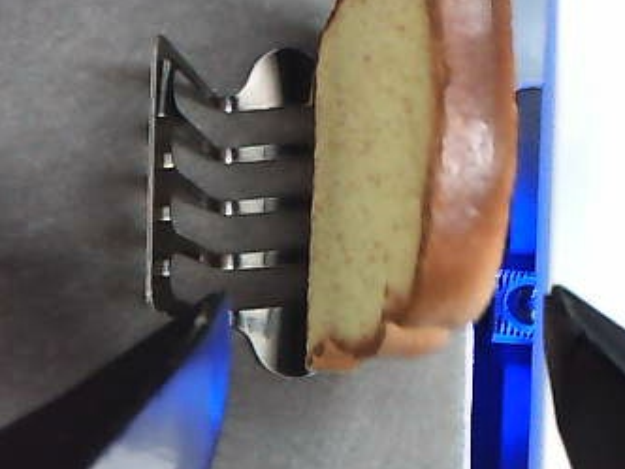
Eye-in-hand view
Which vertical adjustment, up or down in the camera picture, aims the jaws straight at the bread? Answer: up
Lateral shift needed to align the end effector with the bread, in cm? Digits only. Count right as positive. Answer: 0.4
